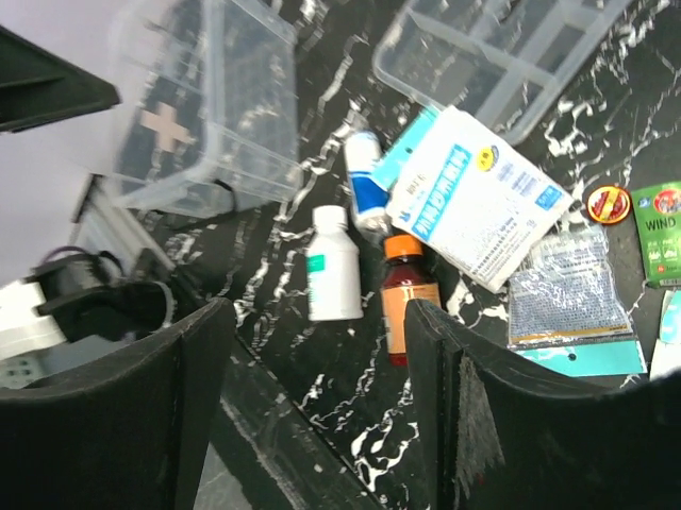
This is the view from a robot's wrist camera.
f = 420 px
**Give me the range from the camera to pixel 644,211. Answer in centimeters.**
25 centimeters

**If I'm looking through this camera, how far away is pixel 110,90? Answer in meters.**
0.29 meters

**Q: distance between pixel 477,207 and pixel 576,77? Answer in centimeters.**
12 centimeters

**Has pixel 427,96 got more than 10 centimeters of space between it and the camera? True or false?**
True

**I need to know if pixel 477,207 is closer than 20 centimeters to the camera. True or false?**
False

